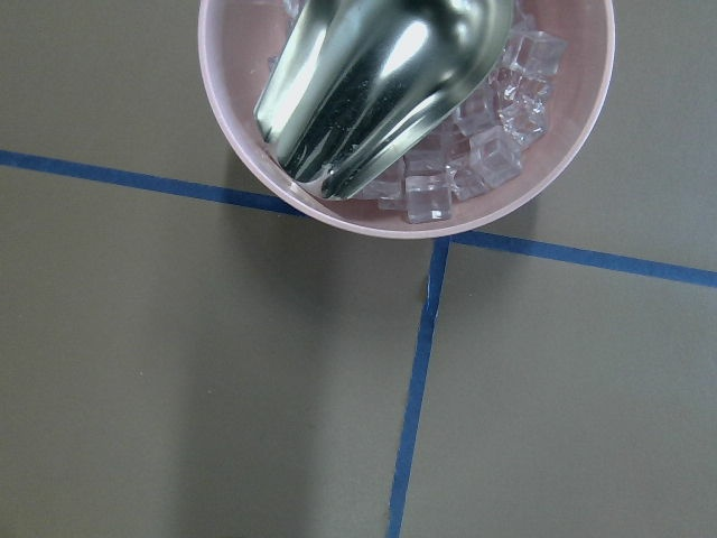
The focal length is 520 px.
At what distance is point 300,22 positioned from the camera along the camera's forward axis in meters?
0.267

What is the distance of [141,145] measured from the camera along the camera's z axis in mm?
346

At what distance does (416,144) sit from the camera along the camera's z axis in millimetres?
265

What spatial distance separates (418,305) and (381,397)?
0.213 feet

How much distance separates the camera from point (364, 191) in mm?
292

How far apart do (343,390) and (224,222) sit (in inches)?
5.35

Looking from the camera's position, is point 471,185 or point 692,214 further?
point 692,214

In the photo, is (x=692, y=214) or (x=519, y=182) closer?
(x=519, y=182)

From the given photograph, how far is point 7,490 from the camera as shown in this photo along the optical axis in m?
0.340

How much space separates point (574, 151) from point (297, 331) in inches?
7.76

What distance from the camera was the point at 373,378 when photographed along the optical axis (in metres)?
0.340

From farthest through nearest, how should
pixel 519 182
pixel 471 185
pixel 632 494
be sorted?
pixel 632 494 → pixel 471 185 → pixel 519 182

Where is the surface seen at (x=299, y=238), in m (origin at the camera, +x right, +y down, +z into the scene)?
(-0.040, -0.019, 0.343)

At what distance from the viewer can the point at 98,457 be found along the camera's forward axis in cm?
34.0

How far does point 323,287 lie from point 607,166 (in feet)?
0.670

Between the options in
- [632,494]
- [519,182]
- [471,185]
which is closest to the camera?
[519,182]

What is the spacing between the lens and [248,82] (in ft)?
0.944

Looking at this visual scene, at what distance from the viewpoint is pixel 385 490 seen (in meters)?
0.337

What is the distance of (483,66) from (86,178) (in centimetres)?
26.3

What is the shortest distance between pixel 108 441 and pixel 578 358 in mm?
313

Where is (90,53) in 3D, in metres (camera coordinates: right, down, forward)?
(-0.182, -0.144, 0.348)

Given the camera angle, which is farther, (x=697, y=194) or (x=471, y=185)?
(x=697, y=194)

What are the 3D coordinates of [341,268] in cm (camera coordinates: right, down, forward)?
(-1.2, 0.1, 34.2)
